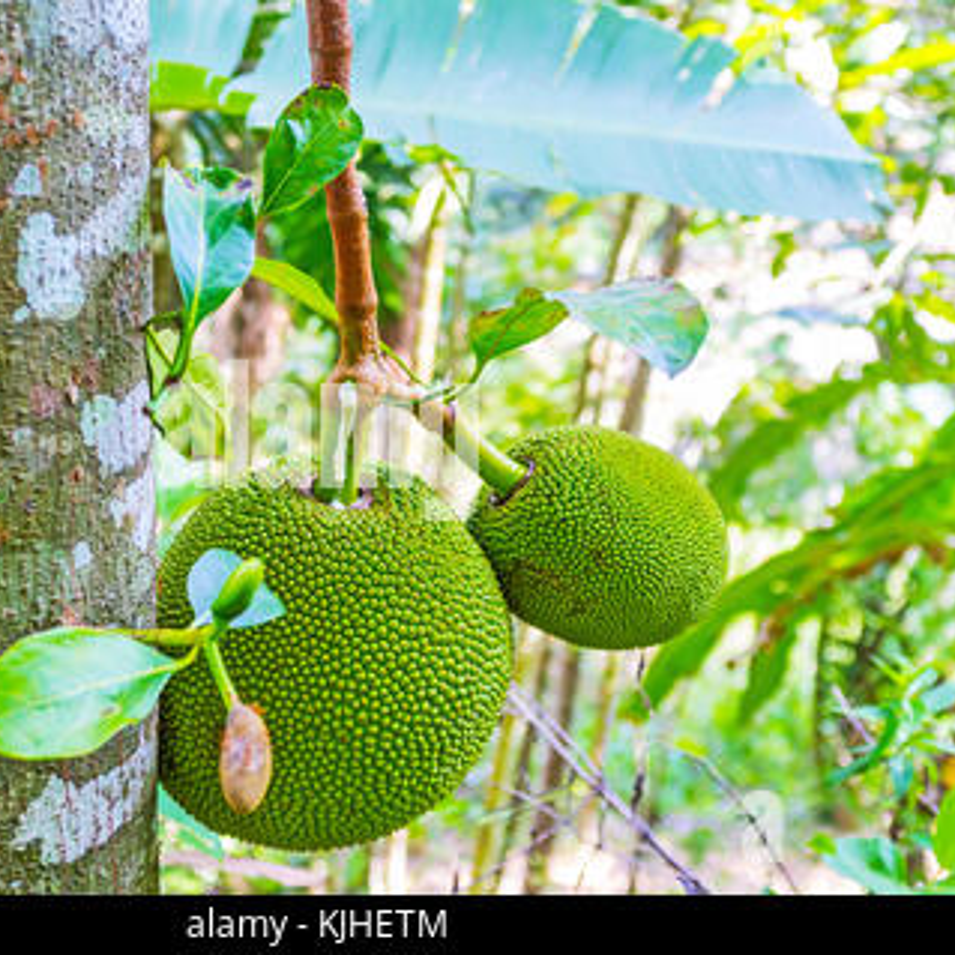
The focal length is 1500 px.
> the depth at the jackfruit at (339, 660)? Give it in centimeters.
About 62.8 centimeters.
> is the jackfruit at (339, 660) thinner than 20 centimeters across
Return a boolean.
True
> Looking at the smaller green jackfruit at (603, 540), how wide is it? Give it in centimeters.
About 10.8 centimeters.
